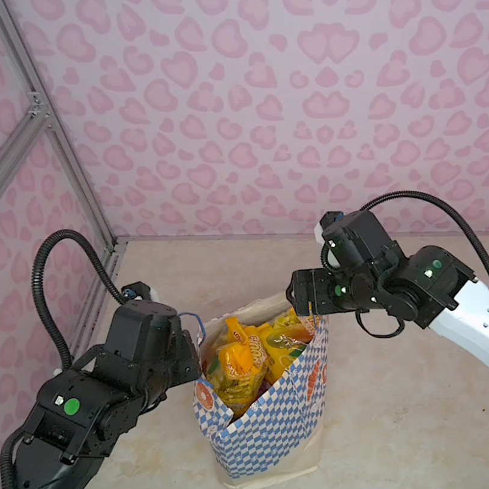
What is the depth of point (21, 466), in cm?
40.6
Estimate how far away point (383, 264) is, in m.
0.53
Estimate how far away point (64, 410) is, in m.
0.42
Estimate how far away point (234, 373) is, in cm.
68.3
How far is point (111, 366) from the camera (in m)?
0.47
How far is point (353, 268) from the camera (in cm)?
54.7
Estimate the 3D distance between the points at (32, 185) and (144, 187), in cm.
25.8
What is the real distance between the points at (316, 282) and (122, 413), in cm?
29.9
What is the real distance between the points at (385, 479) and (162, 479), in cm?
41.4
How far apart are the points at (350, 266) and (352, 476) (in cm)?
48.4
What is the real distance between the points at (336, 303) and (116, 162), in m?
0.73
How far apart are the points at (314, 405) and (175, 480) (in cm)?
30.0
